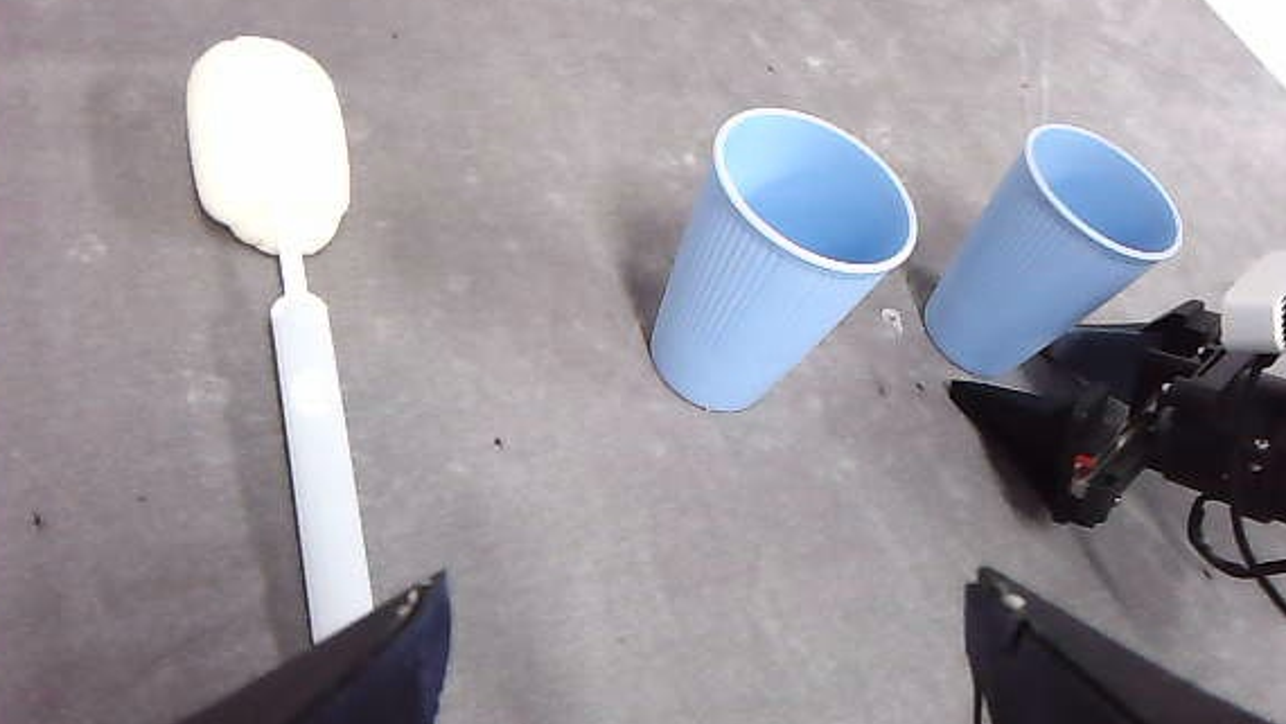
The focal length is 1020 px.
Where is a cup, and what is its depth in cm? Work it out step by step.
Location: (806, 219)
Edge pixels: (742, 408), (835, 128)
Span in the image = √((835 - 742)² + (408 - 128)²) = 295 px
Real span ≈ 12.1 cm
Distance = focal length × real span / span in the image = 1020 × 12.1 / 295 = 41.8 cm
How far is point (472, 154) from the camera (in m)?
0.477
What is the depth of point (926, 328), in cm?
52.9
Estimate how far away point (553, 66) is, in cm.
53.9
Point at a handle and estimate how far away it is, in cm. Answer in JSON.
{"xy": [323, 483], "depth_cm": 32.8}
